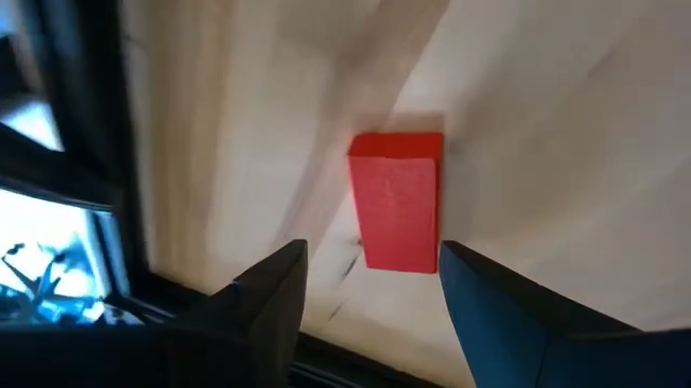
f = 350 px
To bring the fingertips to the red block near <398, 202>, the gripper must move 1 cm to the right, 1 cm up and 2 cm forward.
